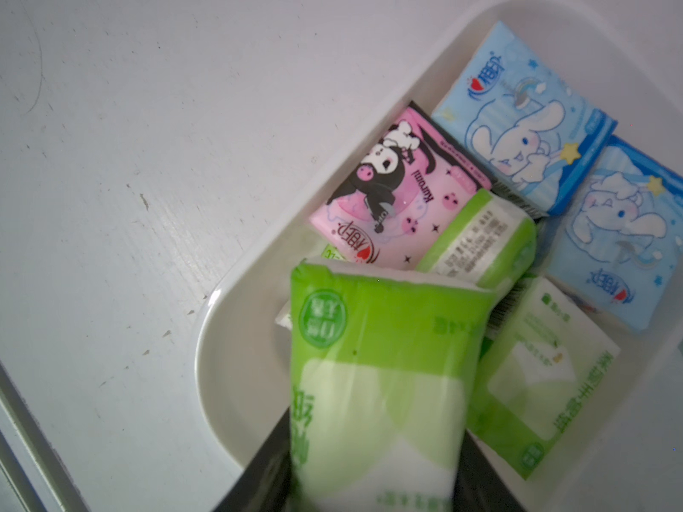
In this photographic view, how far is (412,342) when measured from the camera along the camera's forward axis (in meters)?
0.065

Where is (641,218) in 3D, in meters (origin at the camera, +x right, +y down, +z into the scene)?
(0.138, -0.016, 0.121)

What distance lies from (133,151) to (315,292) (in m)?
0.188

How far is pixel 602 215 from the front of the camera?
124 millimetres

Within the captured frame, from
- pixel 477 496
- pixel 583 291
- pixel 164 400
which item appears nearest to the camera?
pixel 477 496

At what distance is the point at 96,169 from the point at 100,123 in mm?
27

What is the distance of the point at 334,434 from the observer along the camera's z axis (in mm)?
67

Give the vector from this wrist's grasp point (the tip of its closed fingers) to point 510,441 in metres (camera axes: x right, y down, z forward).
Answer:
(0.068, 0.027, 0.028)

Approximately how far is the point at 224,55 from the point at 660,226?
0.257 meters

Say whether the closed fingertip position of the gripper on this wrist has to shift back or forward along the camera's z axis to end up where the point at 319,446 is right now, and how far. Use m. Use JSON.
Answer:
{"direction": "back", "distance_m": 0.027}

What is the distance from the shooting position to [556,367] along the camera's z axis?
0.394 feet

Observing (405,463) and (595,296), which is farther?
(595,296)

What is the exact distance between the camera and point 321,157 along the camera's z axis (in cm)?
18.8

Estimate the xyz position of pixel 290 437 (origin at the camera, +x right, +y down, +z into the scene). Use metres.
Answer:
(-0.014, 0.047, 0.082)

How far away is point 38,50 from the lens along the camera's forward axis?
19.4 centimetres

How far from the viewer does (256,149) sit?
0.621 ft

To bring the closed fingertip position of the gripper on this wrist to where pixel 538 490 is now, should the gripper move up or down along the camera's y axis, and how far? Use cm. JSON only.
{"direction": "down", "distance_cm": 4.9}

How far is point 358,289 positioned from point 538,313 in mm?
101

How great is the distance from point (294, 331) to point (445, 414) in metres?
0.039

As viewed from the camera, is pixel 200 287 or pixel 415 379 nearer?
pixel 415 379

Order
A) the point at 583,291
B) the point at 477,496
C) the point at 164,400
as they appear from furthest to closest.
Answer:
the point at 164,400 → the point at 583,291 → the point at 477,496

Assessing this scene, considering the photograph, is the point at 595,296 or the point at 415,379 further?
the point at 595,296

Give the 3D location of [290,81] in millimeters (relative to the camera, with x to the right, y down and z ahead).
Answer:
(-33, -107, 190)

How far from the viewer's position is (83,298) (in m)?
0.188

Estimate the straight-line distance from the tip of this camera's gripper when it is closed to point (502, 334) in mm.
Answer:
73

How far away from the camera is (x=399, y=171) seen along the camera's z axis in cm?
12.3

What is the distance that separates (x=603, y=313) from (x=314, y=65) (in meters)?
0.209
